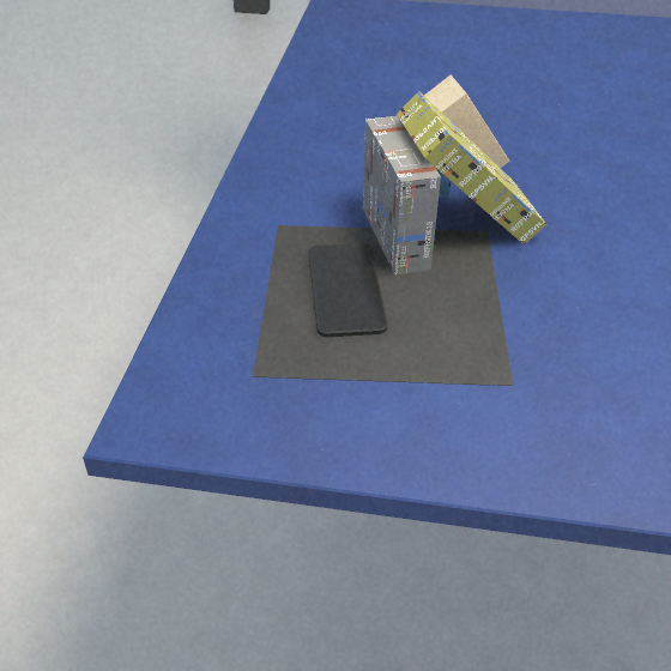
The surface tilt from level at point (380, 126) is 0 deg.
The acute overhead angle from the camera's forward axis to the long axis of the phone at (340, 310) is 5 deg.
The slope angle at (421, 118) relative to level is 45 deg.
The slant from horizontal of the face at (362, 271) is 0 deg.
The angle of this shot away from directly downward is 47 deg.
